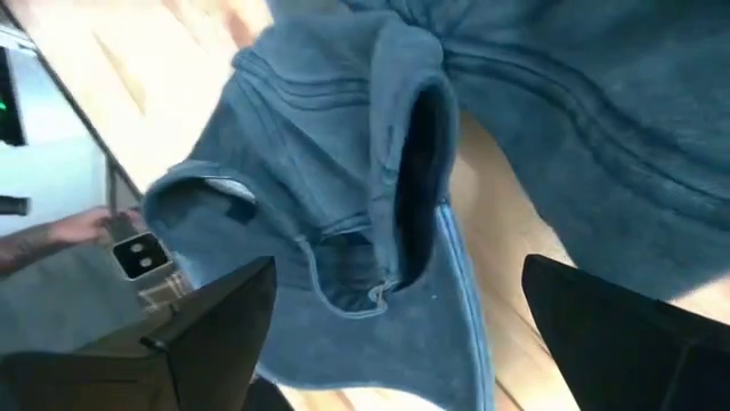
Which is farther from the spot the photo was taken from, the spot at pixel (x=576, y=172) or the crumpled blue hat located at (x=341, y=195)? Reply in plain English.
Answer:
Of the spot at pixel (x=576, y=172) and the crumpled blue hat located at (x=341, y=195), the more distant from the viewpoint is the crumpled blue hat located at (x=341, y=195).
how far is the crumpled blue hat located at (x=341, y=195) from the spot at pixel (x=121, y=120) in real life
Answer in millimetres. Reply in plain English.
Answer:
Taking depth into account, the spot at pixel (x=121, y=120) and the crumpled blue hat located at (x=341, y=195) are 317 millimetres apart.
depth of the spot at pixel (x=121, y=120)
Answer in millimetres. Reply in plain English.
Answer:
The estimated depth of the spot at pixel (x=121, y=120) from the camera is 370 millimetres.
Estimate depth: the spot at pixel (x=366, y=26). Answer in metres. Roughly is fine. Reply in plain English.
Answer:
The spot at pixel (x=366, y=26) lies at roughly 0.13 metres from the camera.
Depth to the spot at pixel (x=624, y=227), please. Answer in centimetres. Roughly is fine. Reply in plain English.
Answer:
In this image, the depth of the spot at pixel (x=624, y=227) is roughly 12 centimetres.
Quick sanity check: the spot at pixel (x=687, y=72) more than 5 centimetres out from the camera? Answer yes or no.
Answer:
Yes
